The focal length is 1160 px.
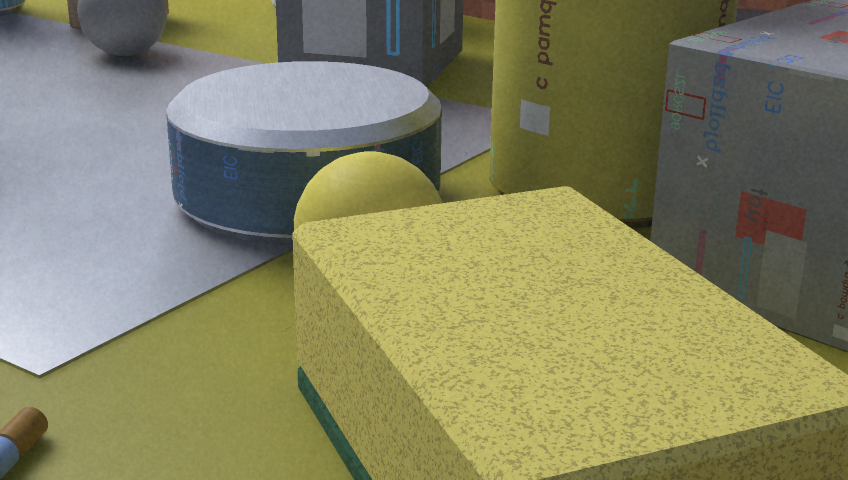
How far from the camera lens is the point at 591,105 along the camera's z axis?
13.32 inches

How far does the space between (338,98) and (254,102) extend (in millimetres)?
26

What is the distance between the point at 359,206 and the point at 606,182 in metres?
0.10

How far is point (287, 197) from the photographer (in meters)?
0.33

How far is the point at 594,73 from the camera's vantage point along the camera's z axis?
33.5 centimetres

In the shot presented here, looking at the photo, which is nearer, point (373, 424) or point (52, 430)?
point (373, 424)

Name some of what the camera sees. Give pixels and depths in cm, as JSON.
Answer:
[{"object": "can", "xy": [287, 137], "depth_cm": 32.5}]

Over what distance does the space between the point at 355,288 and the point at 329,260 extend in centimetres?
1.4

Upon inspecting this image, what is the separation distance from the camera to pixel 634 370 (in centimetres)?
19.4

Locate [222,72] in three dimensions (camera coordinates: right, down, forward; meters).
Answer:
(-0.066, -0.055, 0.382)

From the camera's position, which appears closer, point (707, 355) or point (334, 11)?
point (707, 355)

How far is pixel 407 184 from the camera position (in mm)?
289

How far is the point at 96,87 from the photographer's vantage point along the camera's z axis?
49.0 centimetres

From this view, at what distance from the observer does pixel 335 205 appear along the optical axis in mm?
285

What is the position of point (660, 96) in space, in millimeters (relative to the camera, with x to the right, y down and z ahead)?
(69, -42, 337)

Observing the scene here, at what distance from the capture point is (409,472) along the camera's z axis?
0.20 meters

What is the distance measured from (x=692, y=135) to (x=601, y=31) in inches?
1.92

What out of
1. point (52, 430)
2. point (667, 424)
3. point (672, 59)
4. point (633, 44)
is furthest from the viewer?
point (633, 44)
